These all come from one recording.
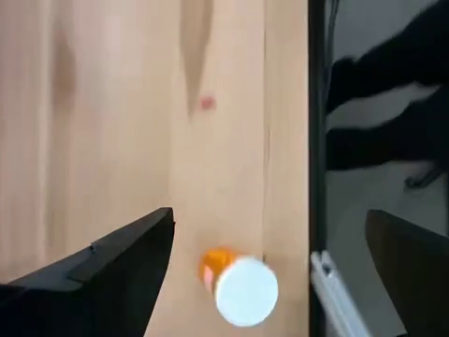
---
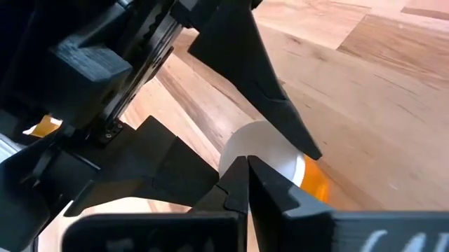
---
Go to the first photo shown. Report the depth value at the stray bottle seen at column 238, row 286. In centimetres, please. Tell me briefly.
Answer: I'd estimate 22.6 cm.
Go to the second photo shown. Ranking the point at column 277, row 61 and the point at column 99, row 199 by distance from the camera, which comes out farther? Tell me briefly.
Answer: The point at column 277, row 61 sits farther back.
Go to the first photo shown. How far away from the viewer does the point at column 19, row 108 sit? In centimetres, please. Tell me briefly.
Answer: It's roughly 23.6 cm from the lens.
